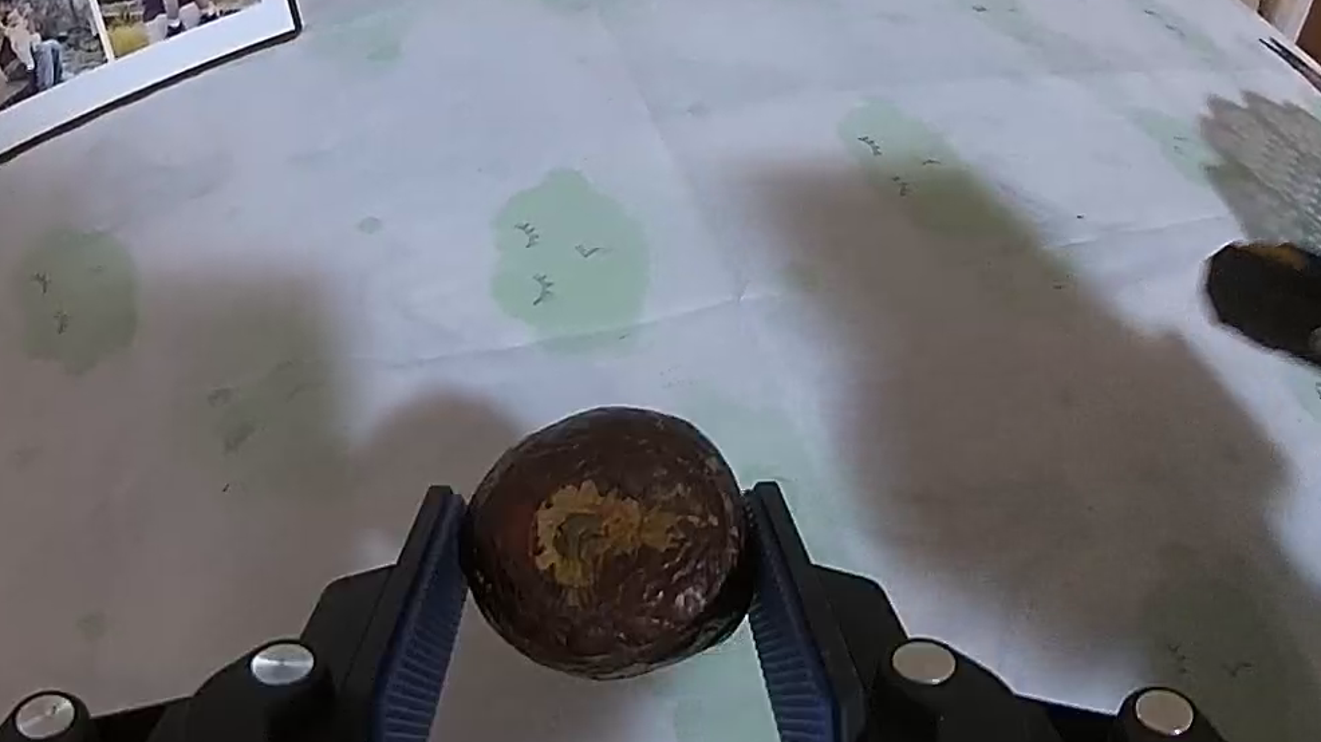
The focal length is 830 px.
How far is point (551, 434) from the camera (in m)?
0.12
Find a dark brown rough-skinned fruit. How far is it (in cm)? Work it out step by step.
Pixel: (607, 527)
Edges: (466, 559), (743, 528)
Size in pixels = √((743 - 466)² + (559 - 528)²) = 279 px
Real size ≈ 3.8 cm
Depth = focal length · real size / size in pixels = 830 · 3.8 / 279 = 11.3 cm
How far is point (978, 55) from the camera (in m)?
0.32
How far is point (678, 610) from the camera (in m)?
0.10
